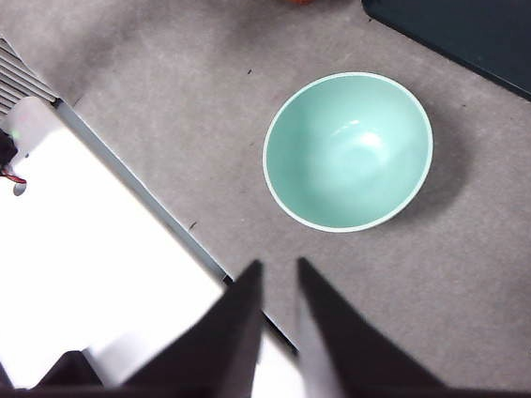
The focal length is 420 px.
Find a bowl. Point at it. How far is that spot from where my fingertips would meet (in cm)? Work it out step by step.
Where the fingertips would meet: at (281, 273), depth ≈ 12.3 cm
Bowl: at (348, 144), depth ≈ 35.4 cm
Forward = object depth - fingertip depth = 35.4 - 12.3 = 23.1 cm
Right of the fingertips ≈ 5.8 cm
Down from the fingertips ≈ -5.3 cm
Straight-line distance = sqrt(forward^2 + right^2 + down^2) = sqrt(23.1^2 + 5.8^2 + (-5.3)^2) = 24.4 cm
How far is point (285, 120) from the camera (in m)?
0.328
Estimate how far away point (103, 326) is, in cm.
38.2
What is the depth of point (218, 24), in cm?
44.8
